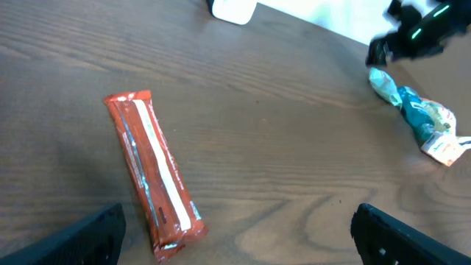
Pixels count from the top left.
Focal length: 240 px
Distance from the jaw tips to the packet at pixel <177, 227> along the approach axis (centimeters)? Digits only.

8.1

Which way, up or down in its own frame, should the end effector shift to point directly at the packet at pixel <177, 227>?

down

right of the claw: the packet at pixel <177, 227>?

No

